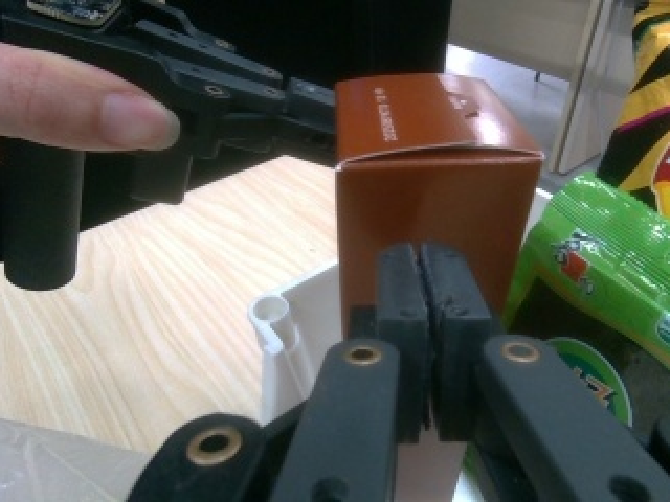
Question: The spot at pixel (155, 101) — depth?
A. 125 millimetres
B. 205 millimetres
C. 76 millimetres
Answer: A

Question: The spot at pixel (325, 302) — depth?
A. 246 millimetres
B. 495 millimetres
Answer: A

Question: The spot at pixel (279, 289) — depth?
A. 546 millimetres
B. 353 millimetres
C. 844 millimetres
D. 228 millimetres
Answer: D

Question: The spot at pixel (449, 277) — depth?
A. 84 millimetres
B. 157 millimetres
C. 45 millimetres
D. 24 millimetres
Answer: A

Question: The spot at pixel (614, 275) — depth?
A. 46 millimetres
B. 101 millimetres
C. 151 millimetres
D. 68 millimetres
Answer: C

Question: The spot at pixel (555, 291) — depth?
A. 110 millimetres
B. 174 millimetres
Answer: B

